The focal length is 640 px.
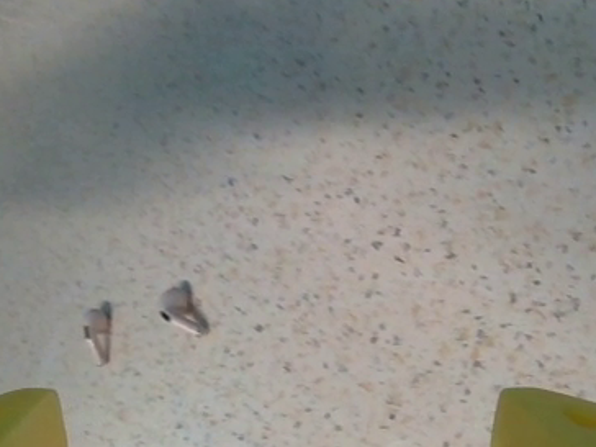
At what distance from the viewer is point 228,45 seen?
0.335 metres

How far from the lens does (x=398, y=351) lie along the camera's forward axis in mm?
229

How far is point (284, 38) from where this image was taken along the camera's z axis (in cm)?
30.4

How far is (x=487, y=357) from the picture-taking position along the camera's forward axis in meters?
0.206

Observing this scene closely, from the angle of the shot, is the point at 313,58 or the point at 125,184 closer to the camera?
the point at 313,58

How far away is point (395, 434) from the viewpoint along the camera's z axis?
0.225 m

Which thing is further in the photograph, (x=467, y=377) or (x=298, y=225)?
(x=298, y=225)

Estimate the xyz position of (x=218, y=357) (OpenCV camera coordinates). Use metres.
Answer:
(-0.037, 0.061, 0.297)

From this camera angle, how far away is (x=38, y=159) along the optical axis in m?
0.492

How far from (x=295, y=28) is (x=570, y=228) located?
163mm

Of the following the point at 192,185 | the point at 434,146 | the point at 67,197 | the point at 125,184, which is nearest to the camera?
the point at 434,146

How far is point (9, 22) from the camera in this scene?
0.612 meters

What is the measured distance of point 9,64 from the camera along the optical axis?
587 millimetres

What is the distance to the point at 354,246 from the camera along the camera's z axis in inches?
9.91

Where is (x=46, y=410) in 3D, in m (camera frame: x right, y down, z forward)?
(-0.035, 0.026, 0.088)

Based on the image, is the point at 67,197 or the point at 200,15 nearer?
the point at 200,15

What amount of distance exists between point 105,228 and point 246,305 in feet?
0.481

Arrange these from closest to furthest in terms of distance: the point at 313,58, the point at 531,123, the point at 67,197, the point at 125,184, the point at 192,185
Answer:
the point at 531,123 < the point at 313,58 < the point at 192,185 < the point at 125,184 < the point at 67,197

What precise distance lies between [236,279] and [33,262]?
0.235m

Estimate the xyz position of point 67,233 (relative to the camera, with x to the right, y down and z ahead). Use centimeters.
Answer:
(-15.8, 0.7, 43.2)

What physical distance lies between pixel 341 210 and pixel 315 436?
87mm

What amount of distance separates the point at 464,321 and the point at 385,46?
0.372ft

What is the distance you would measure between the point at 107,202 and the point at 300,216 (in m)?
0.175
